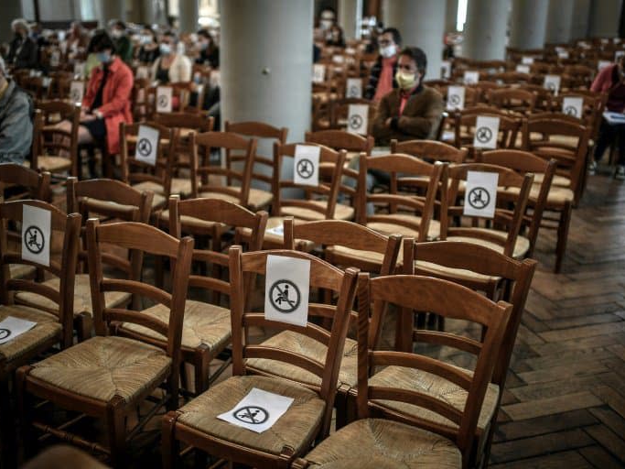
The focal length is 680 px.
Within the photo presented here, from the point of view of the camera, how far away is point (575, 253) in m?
4.91

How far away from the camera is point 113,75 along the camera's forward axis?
6.12 meters

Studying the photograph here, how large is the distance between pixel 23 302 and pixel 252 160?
1.60 metres

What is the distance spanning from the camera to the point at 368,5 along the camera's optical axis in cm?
2546

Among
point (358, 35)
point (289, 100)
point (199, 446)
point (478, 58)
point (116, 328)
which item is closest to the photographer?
point (199, 446)

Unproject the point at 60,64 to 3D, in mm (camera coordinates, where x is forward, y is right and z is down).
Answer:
(11544, -4254, -2869)

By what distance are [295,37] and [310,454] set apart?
385 cm

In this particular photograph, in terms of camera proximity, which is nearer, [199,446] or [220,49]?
[199,446]

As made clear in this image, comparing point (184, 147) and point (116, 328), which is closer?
point (116, 328)

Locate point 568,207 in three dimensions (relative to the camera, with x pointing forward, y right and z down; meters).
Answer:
(4.44, 1.67, -0.18)

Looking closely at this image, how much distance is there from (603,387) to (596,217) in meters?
2.83

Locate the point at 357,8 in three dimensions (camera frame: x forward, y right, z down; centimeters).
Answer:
(1940, 128, -642)

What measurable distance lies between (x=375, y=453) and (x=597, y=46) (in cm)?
1592

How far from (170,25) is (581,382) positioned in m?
28.2

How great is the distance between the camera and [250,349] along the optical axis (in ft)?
7.88

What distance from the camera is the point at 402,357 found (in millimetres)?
2135

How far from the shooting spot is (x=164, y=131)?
452 centimetres

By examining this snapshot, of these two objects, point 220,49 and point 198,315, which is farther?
point 220,49

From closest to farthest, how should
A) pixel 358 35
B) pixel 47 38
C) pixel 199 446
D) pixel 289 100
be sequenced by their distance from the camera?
1. pixel 199 446
2. pixel 289 100
3. pixel 47 38
4. pixel 358 35

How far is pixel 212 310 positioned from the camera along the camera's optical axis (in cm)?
297

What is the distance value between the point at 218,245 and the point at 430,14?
625 centimetres

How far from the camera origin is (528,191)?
11.0 feet

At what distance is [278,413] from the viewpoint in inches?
87.1
